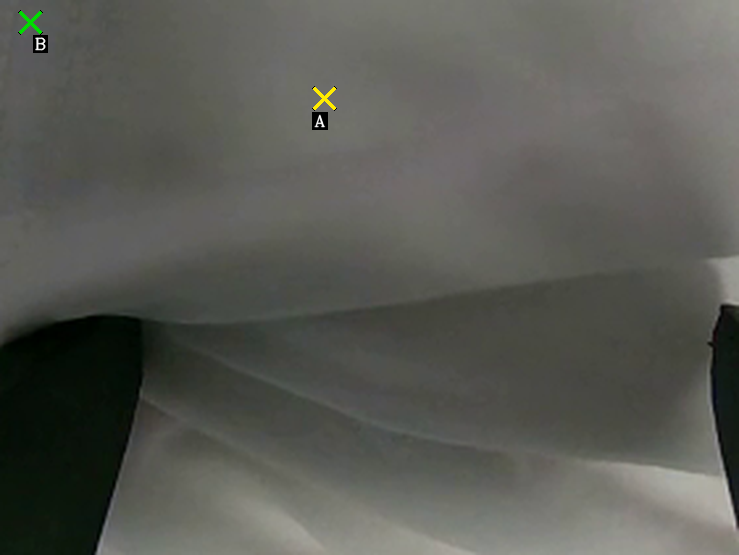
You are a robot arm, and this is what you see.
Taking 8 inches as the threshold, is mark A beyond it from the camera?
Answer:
No
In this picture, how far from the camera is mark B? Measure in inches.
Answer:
4.8
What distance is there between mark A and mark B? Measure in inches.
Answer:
1.4
